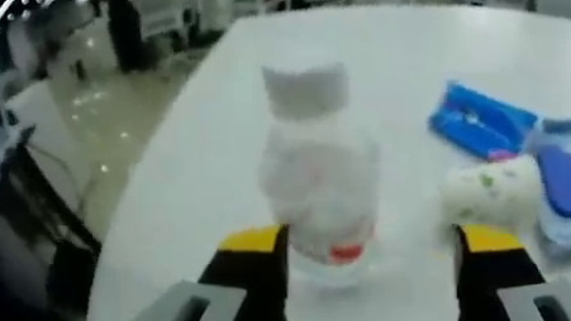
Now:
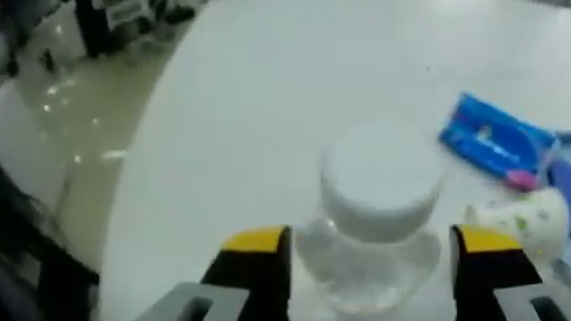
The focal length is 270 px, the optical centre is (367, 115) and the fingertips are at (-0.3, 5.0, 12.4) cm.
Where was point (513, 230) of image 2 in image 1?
[479, 187]
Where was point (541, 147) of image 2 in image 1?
[524, 127]
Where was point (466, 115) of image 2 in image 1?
[452, 101]
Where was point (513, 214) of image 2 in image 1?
[479, 173]
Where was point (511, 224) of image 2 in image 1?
[478, 182]
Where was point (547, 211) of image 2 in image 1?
[515, 170]
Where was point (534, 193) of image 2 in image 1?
[508, 161]
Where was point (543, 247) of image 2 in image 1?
[513, 204]
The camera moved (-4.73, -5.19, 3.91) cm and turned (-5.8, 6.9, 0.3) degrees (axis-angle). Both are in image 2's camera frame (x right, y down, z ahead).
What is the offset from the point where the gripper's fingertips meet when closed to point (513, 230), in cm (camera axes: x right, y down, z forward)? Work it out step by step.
In image 1: (479, 187)
Lens distortion: too large to triangulate
Depth by eye ~ 17.1 cm
Right of the camera ~ 11.2 cm
Down from the camera ~ 8.8 cm
From the fingertips = (right, down, depth) - fingertips = (11.2, 8.8, 17.1) - (-0.3, 5.0, 12.4) = (11.5, 3.8, 4.7) cm
Between the fingers? no
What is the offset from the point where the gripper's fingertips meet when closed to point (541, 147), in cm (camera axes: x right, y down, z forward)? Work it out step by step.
In image 1: (524, 127)
Lens distortion: too large to triangulate
Depth by eye ~ 25.6 cm
Right of the camera ~ 19.5 cm
Down from the camera ~ 3.6 cm
From the fingertips = (right, down, depth) - fingertips = (19.5, 3.6, 25.6) - (-0.3, 5.0, 12.4) = (19.8, -1.4, 13.2) cm
Between the fingers? no
